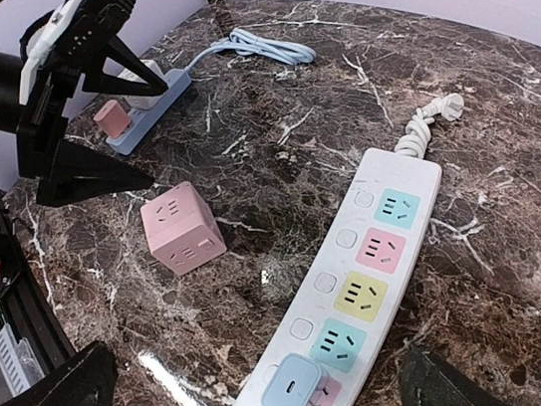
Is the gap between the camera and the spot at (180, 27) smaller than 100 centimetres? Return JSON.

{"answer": true}

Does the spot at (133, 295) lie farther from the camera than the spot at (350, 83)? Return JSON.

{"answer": false}

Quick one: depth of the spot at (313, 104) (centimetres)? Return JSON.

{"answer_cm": 42.5}

